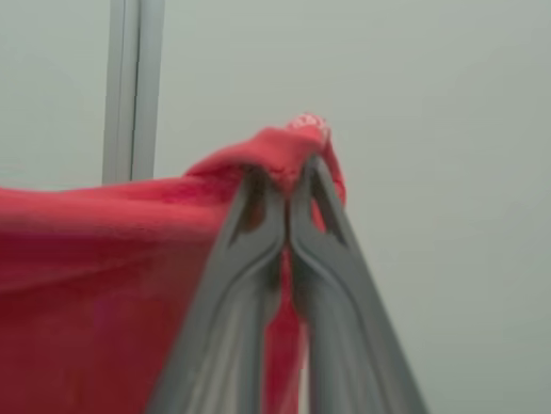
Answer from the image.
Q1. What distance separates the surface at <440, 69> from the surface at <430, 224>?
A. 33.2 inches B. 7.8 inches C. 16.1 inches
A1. B. 7.8 inches

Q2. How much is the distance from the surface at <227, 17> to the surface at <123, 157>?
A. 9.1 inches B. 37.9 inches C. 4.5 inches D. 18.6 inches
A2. A. 9.1 inches

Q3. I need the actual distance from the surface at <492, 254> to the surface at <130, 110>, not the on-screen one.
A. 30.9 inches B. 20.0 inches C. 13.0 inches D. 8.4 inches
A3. B. 20.0 inches

